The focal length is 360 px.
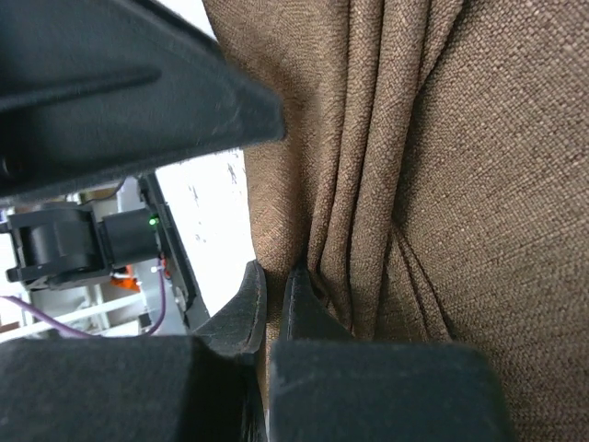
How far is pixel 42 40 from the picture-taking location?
3.36 inches

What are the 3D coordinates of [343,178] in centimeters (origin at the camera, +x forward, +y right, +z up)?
(10.8, 1.4, 1.3)

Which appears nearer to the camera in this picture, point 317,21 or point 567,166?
point 567,166

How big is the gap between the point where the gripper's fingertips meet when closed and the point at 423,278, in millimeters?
62

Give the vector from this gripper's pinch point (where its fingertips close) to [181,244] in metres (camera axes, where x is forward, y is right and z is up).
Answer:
(0.242, -0.119, -0.004)

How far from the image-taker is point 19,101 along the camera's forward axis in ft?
0.283

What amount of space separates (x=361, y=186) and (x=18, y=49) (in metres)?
0.093

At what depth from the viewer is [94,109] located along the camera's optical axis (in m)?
0.093

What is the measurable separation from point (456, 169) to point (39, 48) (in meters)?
0.106

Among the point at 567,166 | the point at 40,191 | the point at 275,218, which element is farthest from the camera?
the point at 275,218

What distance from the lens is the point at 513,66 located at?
0.073 metres

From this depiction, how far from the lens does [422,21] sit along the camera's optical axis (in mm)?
81

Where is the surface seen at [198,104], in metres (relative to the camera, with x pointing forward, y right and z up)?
(0.095, -0.026, 0.031)

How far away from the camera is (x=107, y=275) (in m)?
0.385

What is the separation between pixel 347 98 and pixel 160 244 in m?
0.368

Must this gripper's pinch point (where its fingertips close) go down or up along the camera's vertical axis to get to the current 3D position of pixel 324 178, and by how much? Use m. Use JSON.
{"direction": "up", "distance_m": 0.034}

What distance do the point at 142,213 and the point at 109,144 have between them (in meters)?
0.343

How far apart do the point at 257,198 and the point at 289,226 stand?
0.018 m

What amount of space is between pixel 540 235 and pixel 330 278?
0.212 feet

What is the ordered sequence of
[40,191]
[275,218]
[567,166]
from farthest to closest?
1. [275,218]
2. [40,191]
3. [567,166]

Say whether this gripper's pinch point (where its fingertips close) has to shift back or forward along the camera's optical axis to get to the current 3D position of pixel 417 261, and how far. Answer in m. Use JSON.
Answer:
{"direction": "back", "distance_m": 0.043}

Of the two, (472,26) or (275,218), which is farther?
(275,218)

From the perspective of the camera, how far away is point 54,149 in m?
0.096

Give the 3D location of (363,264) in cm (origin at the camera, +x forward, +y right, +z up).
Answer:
(11.1, 2.1, -1.3)

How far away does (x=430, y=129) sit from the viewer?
9.2 centimetres

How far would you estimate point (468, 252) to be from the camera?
0.298 feet

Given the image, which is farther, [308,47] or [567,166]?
[308,47]
